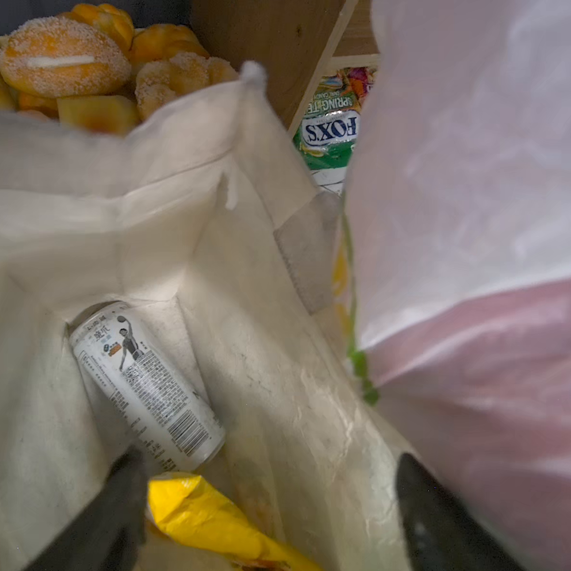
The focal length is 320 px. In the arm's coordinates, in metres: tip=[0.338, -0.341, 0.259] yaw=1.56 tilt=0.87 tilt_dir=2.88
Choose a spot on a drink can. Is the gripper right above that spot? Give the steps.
Drink can: at (171, 419)
Spot straight below the gripper: (199, 441)
Error right in the image ≈ -0.024 m
Error up in the image ≈ 0.016 m
Image right, in the arm's axes = (cos(yaw), sin(yaw)) = (cos(1.56), sin(1.56)) = (0.011, 1.000)
Image up, in the arm's axes = (-sin(yaw), cos(yaw)) = (-1.000, 0.011)
Move = error right × image right + error up × image up = -0.024 × (0.011, 1.000) + 0.016 × (-1.000, 0.011) = (-0.016, -0.024) m
Goal = tip + move = (0.338, -0.341) + (-0.016, -0.024) = (0.322, -0.365) m
Distance to move = √((-0.016)² + (-0.024)²) = 0.029 m
Lined up (within 0.02 m)? 0.029 ≥ 0.02, so no
